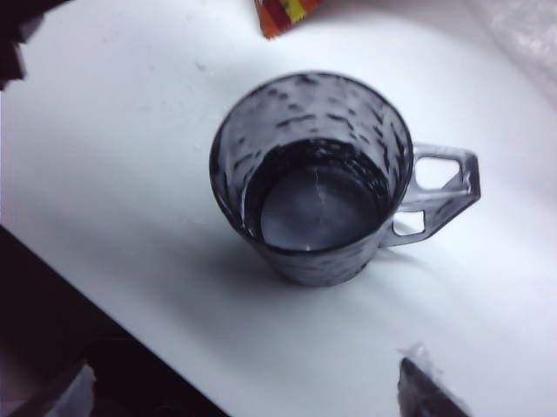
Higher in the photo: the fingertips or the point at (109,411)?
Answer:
the fingertips
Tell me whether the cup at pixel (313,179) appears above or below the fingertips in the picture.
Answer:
above
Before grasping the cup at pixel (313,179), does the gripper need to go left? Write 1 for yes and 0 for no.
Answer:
0
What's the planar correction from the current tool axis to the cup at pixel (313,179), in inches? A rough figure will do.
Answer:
right: 1 in, down: 1 in
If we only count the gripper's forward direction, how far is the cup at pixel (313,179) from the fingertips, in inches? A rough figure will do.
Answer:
6 in
